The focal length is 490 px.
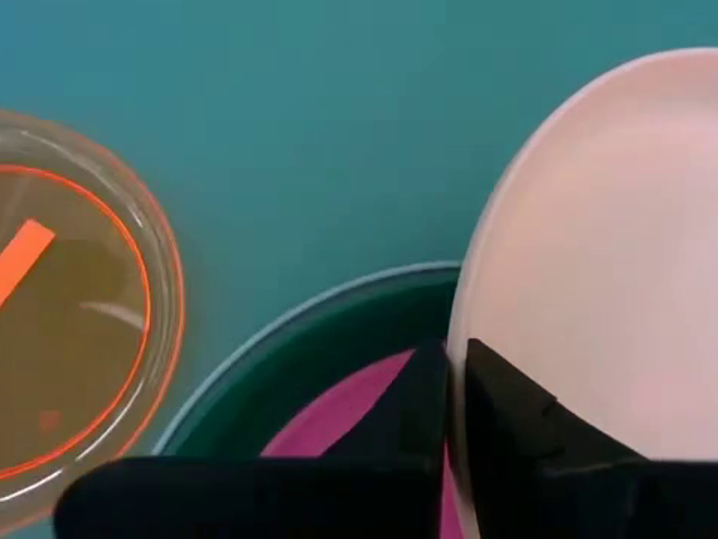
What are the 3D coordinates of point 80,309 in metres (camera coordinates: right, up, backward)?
(-0.110, -0.016, -0.201)

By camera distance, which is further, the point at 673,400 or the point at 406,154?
the point at 406,154

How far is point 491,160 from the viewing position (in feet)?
0.72

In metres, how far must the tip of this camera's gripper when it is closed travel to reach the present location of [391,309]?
0.08

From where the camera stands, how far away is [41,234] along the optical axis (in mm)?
205

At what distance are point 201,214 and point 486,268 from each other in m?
0.14

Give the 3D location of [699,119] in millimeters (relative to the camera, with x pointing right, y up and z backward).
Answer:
(95, 42, -127)

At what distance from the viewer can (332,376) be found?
0.592 ft

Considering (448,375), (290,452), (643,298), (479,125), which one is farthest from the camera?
(479,125)

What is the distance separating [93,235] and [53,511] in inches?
4.16

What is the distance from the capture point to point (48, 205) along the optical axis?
0.677ft

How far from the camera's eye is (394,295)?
0.626 feet

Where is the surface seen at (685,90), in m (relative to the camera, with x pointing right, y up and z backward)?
(0.089, 0.049, -0.124)

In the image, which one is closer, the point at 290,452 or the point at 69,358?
the point at 290,452

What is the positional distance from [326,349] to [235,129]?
10.5cm

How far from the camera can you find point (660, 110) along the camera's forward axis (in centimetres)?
12.5

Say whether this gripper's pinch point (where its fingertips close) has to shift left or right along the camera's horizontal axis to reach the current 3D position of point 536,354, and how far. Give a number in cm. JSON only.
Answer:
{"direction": "right", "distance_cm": 2.5}

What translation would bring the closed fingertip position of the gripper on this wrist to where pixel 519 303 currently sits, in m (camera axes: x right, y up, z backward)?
(0.020, 0.012, -0.010)

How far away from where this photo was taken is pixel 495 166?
8.64 inches

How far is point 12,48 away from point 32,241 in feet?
0.28

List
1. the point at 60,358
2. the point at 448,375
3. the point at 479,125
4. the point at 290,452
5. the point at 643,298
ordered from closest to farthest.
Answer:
the point at 448,375
the point at 643,298
the point at 290,452
the point at 60,358
the point at 479,125

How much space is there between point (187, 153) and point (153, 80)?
37 millimetres

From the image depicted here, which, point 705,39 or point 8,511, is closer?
point 8,511

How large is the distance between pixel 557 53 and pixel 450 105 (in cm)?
6.3

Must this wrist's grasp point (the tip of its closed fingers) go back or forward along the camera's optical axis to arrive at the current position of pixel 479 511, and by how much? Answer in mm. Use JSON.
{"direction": "back", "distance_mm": 27}

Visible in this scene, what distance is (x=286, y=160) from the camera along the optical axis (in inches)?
8.48

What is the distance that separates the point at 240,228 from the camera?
210mm
